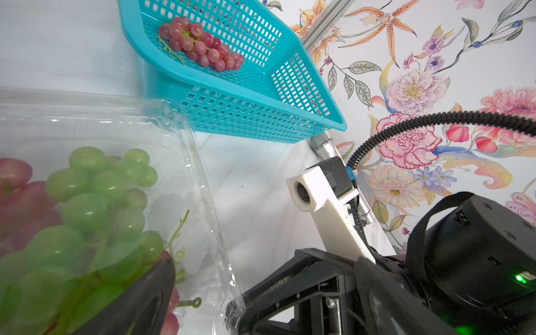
Q1. How far apart sideways are the gripper tips and the silver microphone at x=322, y=145, and in what direction?
A1. Probably 0.130 metres right.

Q2. Aligning with the teal basket at x=272, y=101. Lateral correction? Vertical correction?
A2. Approximately 0.007 metres right and 0.052 metres up.

Q3. How far away along the pointing direction is the silver microphone at x=322, y=145 from the gripper fingertips?
A3. 0.334 metres along the approach axis.

Q4. How far forward must the end effector still travel before its fingertips draw even with the teal basket at x=272, y=101?
A4. 0.144 metres more.

